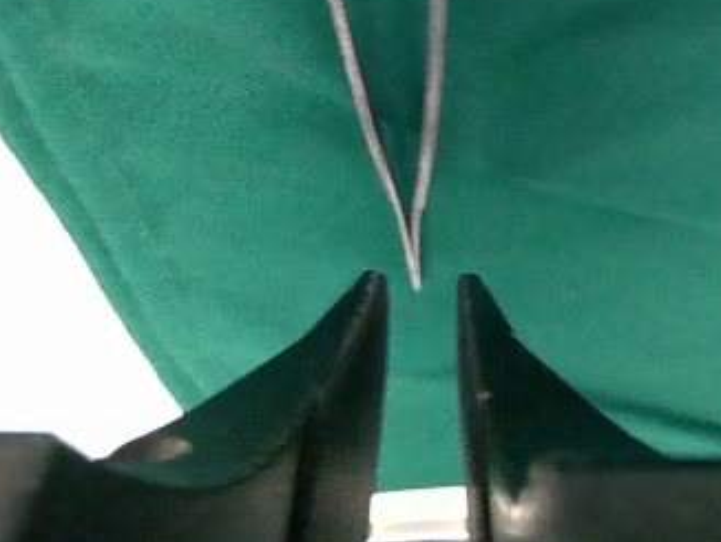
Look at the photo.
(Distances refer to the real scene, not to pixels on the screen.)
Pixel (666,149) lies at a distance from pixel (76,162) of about 106 mm.
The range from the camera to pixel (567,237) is 176 mm.
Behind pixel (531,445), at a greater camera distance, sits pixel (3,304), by 124 mm.
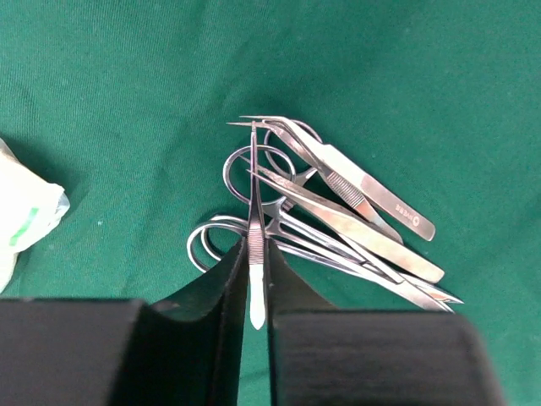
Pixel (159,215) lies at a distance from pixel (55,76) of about 67 mm.
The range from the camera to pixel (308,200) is 137 mm.
